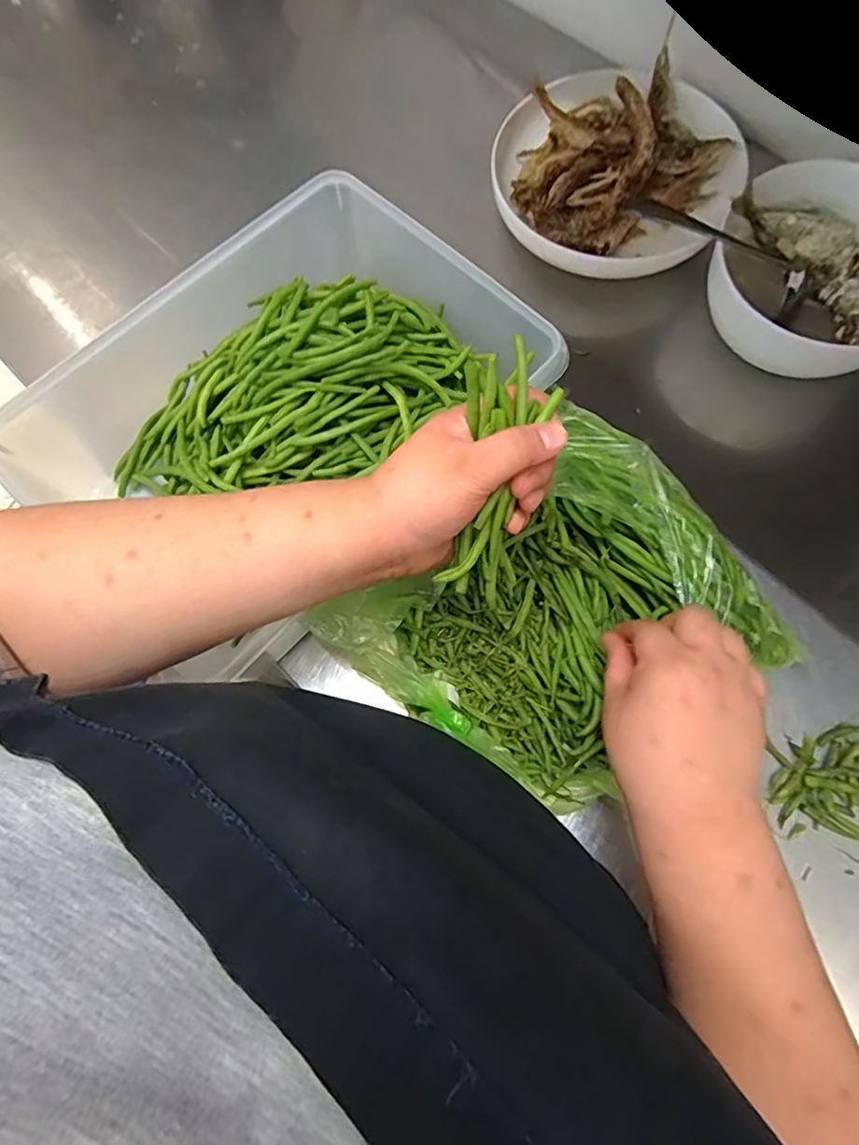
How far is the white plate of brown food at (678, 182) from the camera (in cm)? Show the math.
Edge pixels: (489, 167), (748, 167)
Real size ~ 24.3 cm
Size in pixels = 748 - 489 = 259 px
Focal length ~ 540 px
Distance from the camera = focal length * real size / size in pixels = 540 * 24.3 / 259 = 50.7 cm
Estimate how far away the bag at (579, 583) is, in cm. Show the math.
Edge pixels: (396, 703), (676, 477)
Real size ~ 24.9 cm
Size in pixels = sqrt((676 - 396)**2 + (703 - 477)**2) = 360 px
Distance from the camera = focal length * real size / size in pixels = 540 * 24.9 / 360 = 37.4 cm
